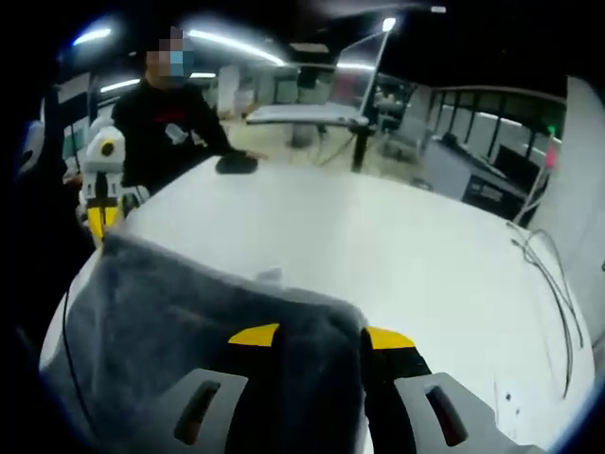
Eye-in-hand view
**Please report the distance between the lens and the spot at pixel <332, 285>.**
roughly 20.2 centimetres

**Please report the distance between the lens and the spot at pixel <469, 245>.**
roughly 27.8 centimetres

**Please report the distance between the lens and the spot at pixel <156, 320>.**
roughly 12.7 centimetres

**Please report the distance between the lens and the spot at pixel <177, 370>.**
roughly 10.0 centimetres

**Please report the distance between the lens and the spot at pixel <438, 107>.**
roughly 321.9 centimetres

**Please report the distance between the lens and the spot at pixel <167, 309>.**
roughly 13.5 centimetres

